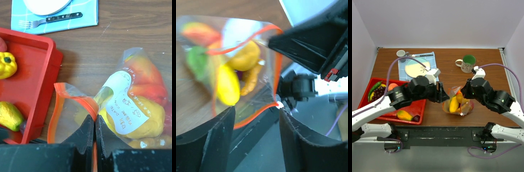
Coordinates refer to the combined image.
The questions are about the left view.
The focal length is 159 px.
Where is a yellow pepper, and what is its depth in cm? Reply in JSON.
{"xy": [1, 65], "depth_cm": 45.4}
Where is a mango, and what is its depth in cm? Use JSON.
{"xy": [8, 116], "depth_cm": 44.4}
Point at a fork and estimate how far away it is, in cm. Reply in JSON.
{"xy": [57, 18], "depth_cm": 45.7}
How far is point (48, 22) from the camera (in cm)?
47.3
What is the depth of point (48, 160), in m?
0.03
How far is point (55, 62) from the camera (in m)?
0.42
